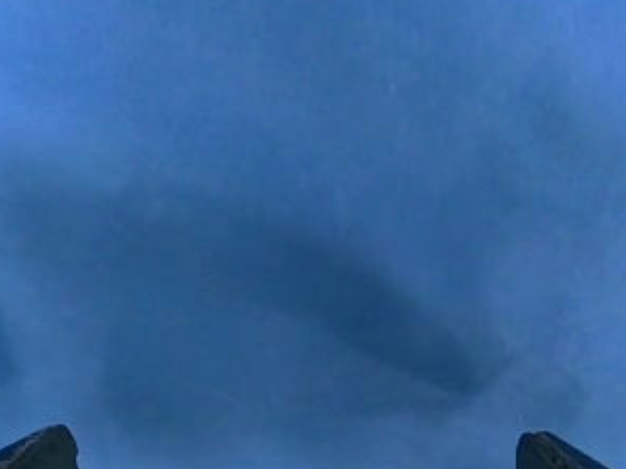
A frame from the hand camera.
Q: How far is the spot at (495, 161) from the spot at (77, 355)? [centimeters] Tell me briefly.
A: That's roughly 8.8 centimeters.
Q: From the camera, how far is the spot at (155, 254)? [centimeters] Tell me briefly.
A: About 15.5 centimeters.
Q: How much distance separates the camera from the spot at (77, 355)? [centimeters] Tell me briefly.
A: 16.2 centimeters.
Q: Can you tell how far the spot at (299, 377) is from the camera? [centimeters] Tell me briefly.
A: I'd say 16.1 centimeters.
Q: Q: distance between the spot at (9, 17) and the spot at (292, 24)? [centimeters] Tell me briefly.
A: I'd say 4.7 centimeters.
